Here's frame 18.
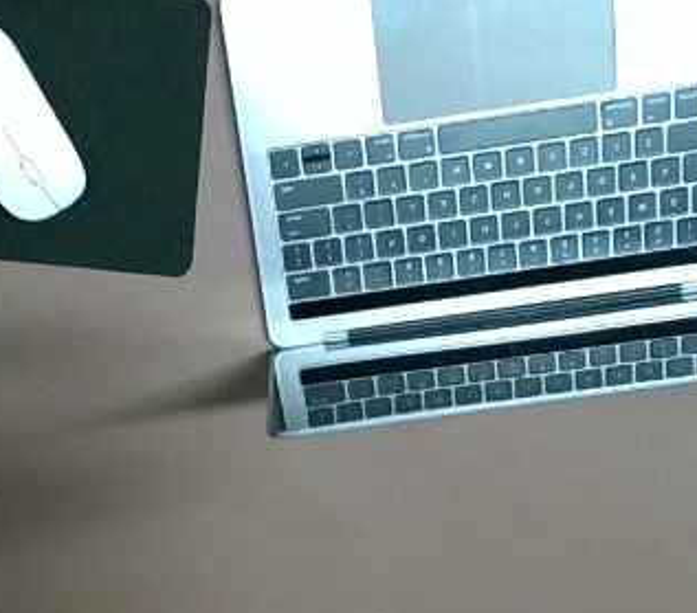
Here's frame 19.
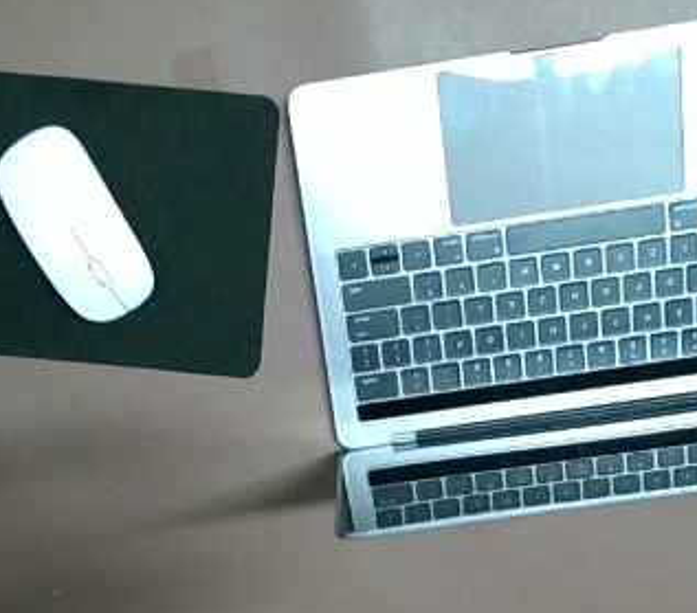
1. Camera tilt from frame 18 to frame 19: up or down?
up
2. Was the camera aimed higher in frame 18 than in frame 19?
no
